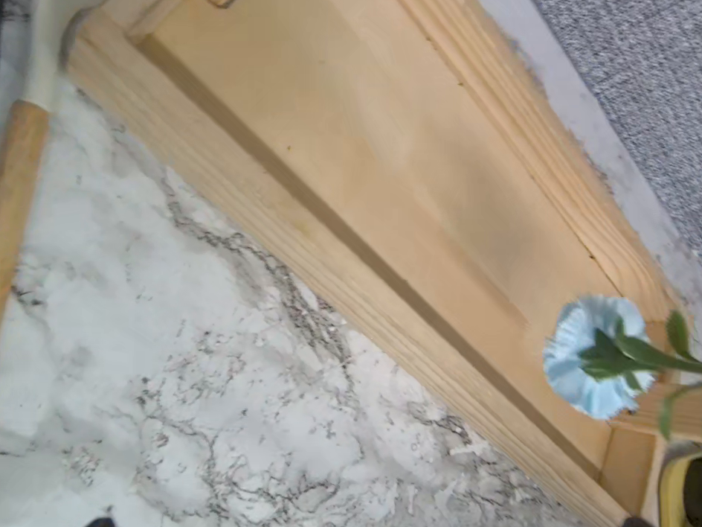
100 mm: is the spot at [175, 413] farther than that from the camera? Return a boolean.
True

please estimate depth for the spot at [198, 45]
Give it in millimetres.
296 mm or so.

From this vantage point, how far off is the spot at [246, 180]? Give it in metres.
Around 0.262 m.

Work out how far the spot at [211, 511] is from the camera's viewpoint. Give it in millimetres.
285 mm, roughly.

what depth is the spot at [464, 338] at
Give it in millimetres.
Looks like 409 mm.

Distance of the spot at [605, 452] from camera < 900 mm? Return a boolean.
True

